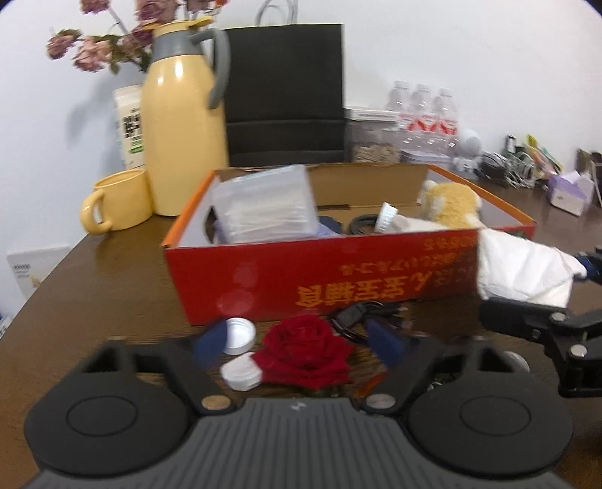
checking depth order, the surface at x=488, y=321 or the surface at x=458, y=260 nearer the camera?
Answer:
surface at x=488, y=321
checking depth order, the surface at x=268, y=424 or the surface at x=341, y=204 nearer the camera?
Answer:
surface at x=268, y=424
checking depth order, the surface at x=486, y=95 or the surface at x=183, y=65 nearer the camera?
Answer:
surface at x=183, y=65
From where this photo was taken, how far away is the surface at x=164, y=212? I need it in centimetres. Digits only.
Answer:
40.9
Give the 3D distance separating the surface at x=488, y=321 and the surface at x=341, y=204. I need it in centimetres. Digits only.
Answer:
31.4
